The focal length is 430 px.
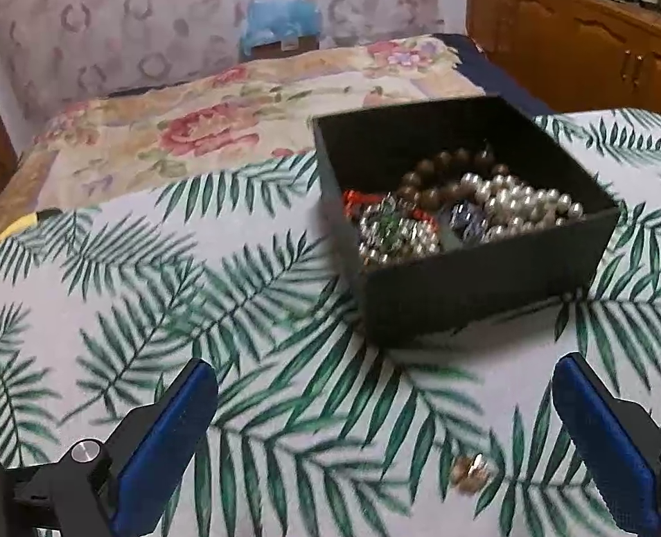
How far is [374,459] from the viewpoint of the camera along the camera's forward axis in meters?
0.162

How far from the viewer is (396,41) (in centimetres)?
130.1

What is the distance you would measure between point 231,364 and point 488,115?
218 millimetres

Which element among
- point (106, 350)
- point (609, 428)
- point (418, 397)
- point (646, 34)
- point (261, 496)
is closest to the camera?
point (609, 428)

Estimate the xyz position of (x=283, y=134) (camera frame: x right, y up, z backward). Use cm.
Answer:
(-11.1, 30.2, -93.8)

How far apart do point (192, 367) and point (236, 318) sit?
110 millimetres

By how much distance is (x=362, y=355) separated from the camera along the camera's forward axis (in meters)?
0.196

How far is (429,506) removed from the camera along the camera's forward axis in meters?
0.145

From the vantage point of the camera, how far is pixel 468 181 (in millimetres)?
216

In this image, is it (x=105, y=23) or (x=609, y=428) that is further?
(x=105, y=23)

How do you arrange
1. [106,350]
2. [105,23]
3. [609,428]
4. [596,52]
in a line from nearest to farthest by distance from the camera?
[609,428] → [106,350] → [596,52] → [105,23]

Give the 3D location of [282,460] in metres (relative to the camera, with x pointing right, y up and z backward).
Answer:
(-0.022, -0.080, -0.165)

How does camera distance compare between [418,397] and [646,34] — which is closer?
[418,397]

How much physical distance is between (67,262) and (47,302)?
36 millimetres

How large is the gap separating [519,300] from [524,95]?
3.433ft

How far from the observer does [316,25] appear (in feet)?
5.711

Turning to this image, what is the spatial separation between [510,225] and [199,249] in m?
0.182

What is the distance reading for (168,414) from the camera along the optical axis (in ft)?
0.300

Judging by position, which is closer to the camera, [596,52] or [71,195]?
[71,195]

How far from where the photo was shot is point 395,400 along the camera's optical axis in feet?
0.587

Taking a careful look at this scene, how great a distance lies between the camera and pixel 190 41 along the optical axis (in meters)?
1.720

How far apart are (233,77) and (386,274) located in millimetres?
1256

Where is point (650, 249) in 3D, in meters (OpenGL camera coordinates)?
(0.202, 0.010, -0.216)
